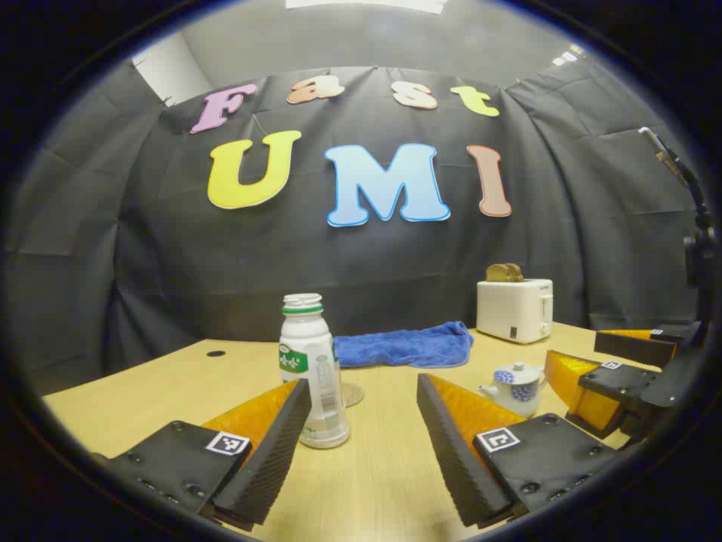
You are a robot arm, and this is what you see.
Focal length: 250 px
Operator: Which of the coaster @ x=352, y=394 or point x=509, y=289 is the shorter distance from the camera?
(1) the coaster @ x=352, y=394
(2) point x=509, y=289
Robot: 1
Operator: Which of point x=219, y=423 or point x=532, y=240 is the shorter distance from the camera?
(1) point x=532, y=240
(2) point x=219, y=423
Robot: 2
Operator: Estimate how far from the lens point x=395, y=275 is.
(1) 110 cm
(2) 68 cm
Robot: 2
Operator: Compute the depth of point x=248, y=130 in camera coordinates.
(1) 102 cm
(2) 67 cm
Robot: 2
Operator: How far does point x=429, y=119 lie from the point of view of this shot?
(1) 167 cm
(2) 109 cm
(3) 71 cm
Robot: 3
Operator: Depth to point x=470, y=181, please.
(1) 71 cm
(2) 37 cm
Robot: 1
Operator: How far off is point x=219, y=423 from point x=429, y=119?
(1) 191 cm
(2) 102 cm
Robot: 2
